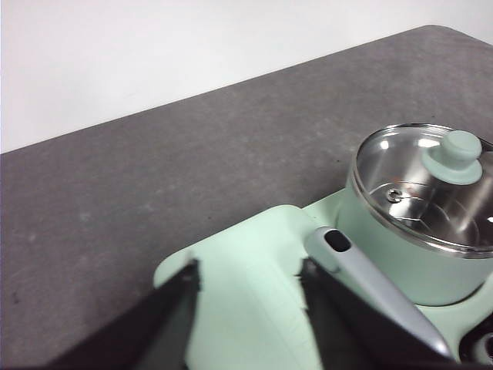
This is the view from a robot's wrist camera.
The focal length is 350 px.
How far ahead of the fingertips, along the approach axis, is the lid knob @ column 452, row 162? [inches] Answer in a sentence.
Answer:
Along the tool axis, the lid knob @ column 452, row 162 sits beyond the tool tip by 6.5 inches.
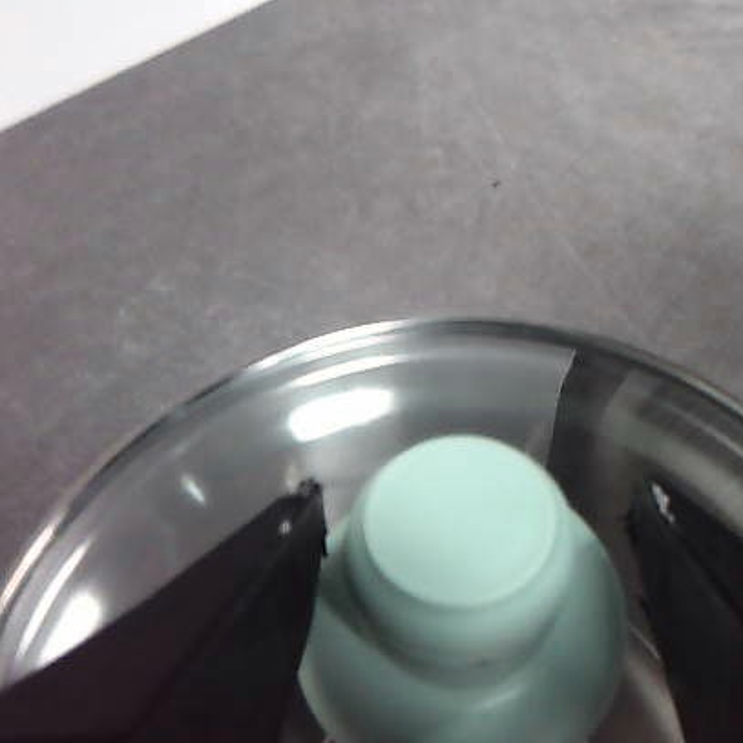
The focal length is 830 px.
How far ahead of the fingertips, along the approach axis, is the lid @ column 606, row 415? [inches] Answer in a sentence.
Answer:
Along the tool axis, the lid @ column 606, row 415 sits beyond the tool tip by 2.2 inches.
